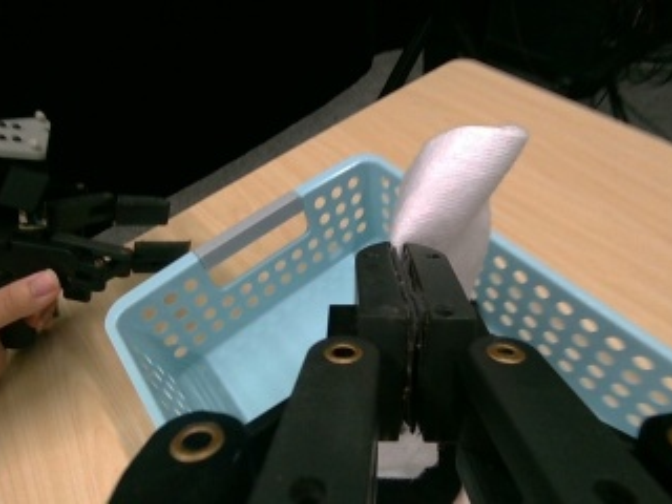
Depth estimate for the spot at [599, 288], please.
32.8 centimetres or so.
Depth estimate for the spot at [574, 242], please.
35.7 centimetres or so.
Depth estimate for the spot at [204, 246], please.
29.5 centimetres or so.
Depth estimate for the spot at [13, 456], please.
31.1 centimetres or so.
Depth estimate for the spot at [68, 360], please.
35.5 centimetres or so.
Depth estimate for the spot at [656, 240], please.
34.7 centimetres or so.
